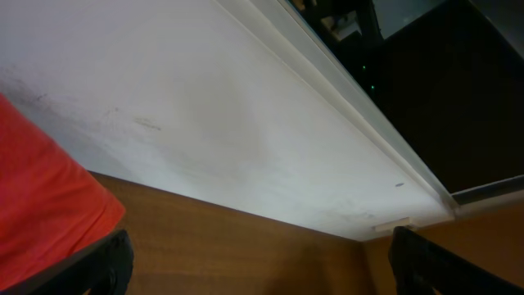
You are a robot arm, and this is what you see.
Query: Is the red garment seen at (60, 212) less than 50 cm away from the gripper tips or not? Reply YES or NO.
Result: YES
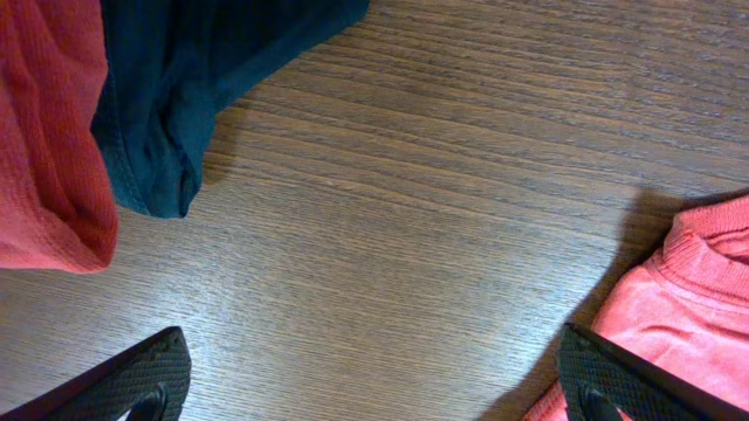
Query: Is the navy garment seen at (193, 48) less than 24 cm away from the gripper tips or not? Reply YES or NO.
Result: YES
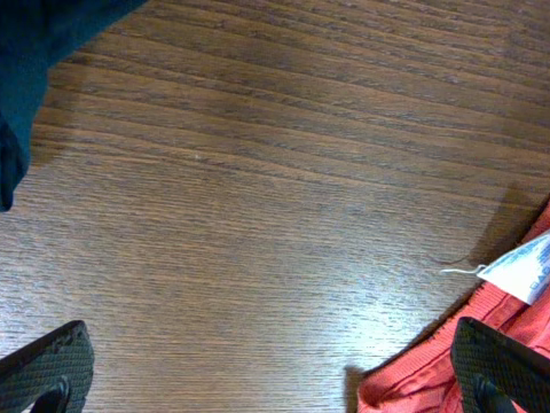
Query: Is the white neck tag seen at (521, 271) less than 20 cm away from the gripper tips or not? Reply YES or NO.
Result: YES
